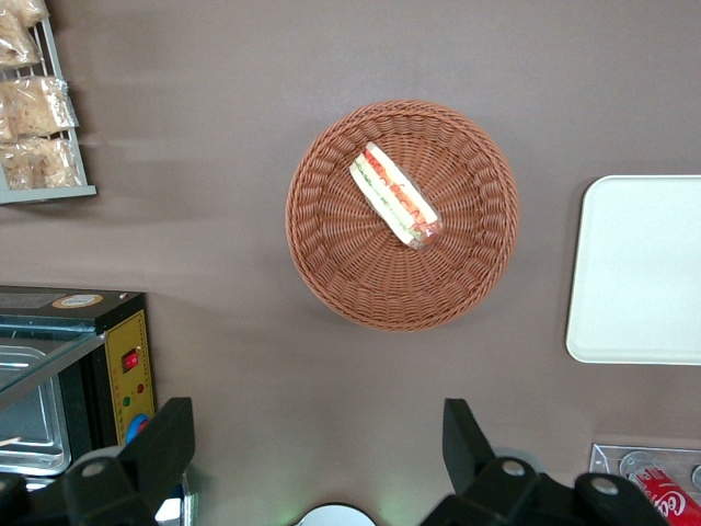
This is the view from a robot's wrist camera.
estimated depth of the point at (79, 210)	621 millimetres.
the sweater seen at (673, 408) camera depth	No sweater in view.
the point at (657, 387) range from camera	620 millimetres.
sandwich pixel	(395, 195)
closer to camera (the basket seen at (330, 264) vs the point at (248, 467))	The basket seen at (330, 264).
